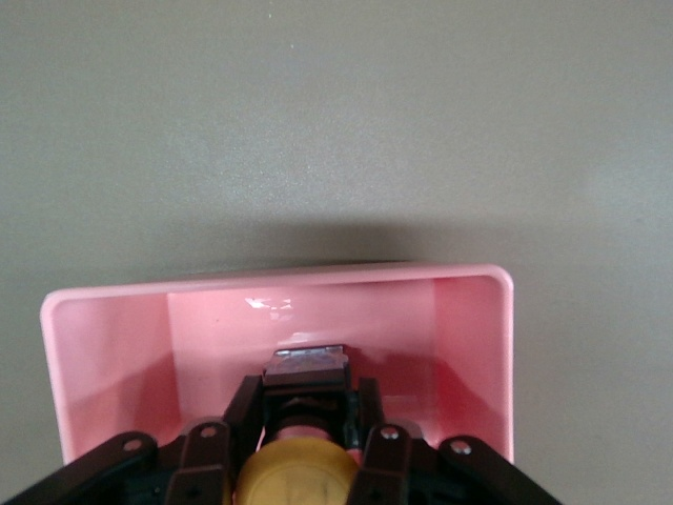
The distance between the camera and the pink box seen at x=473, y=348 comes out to 15.7 cm.
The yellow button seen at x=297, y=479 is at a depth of 11.1 cm.
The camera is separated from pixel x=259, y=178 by 18.9 cm.
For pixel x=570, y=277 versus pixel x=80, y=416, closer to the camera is pixel x=80, y=416.
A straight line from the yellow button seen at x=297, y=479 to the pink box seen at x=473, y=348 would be 8.3 cm long.
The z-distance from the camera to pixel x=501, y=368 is 13.8 cm.
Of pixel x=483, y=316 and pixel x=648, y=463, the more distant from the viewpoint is pixel x=648, y=463.
